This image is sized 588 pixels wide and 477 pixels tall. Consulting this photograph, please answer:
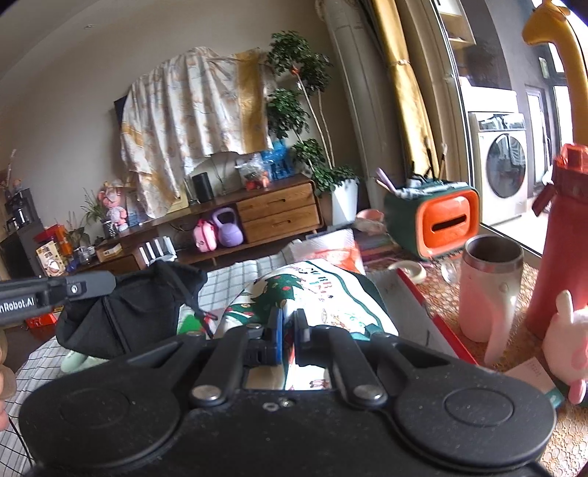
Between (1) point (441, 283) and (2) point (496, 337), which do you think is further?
(1) point (441, 283)

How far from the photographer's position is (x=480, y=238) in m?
0.296

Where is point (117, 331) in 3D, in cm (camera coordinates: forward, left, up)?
(16.9, 12.9, -6.2)

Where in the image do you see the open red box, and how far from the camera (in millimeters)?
(411, 312), 306 millimeters

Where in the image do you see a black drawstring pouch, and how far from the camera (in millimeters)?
[136,312], 183 millimeters

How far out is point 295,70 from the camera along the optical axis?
4.819ft

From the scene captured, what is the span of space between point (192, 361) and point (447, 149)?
171.6cm

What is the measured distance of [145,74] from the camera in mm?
1490

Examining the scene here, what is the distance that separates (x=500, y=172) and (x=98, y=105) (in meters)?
3.020

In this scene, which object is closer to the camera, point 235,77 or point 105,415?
point 105,415

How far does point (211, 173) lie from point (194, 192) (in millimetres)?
187

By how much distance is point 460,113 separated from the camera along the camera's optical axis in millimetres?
1184

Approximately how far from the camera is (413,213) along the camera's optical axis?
46.5 centimetres

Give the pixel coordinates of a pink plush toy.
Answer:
(566, 341)

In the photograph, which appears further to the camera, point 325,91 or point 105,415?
point 325,91

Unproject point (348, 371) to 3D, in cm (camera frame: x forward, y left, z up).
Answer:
(6.8, -1.6, -3.3)

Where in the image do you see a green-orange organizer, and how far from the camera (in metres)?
(437, 220), 0.466 metres

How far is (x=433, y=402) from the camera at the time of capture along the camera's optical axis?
51mm

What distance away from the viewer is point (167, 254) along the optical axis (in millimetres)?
1878

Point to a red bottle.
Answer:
[562, 242]

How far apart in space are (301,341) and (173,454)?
2.86 inches

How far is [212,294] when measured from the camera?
61.1cm

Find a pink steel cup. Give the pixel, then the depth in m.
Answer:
[491,286], 0.240 m
